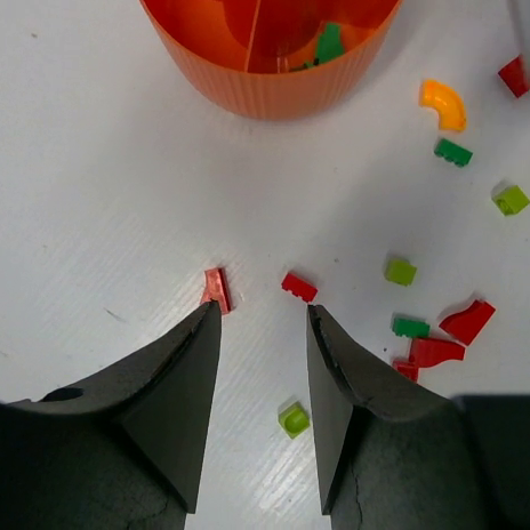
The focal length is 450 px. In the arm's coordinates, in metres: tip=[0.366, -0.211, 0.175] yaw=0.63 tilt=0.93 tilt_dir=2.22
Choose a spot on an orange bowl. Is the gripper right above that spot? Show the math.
Orange bowl: at (237, 38)
Going straight down, the gripper lands at: (277, 294)
Gap right in the image ≈ -0.028 m
Gap up in the image ≈ 0.167 m
Image right, in the arm's axes = (cos(yaw), sin(yaw)) = (cos(0.63), sin(0.63)) = (0.808, 0.589)
Image up, in the arm's axes = (-sin(yaw), cos(yaw)) = (-0.589, 0.808)
Move = gap right × image right + gap up × image up = -0.028 × (0.808, 0.589) + 0.167 × (-0.589, 0.808) = (-0.121, 0.118) m
Target = tip + move = (0.366, -0.211) + (-0.121, 0.118) = (0.245, -0.093) m
Distance to move = √((-0.121)² + 0.118²) = 0.169 m
Lined up (within 0.02 m)? 0.169 ≥ 0.02, so no
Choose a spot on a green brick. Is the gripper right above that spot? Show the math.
Green brick: at (401, 273)
Going straight down, the gripper lands at: (277, 294)
Gap right in the image ≈ 0.083 m
Gap up in the image ≈ 0.016 m
Image right, in the arm's axes = (cos(yaw), sin(yaw)) = (cos(0.63), sin(0.63)) = (0.808, 0.589)
Image up, in the arm's axes = (-sin(yaw), cos(yaw)) = (-0.589, 0.808)
Move = gap right × image right + gap up × image up = 0.083 × (0.808, 0.589) + 0.016 × (-0.589, 0.808) = (0.058, 0.062) m
Target = tip + move = (0.366, -0.211) + (0.058, 0.062) = (0.424, -0.149) m
Distance to move = √(0.058² + 0.062²) = 0.085 m
Lined up (within 0.02 m)? 0.085 ≥ 0.02, so no
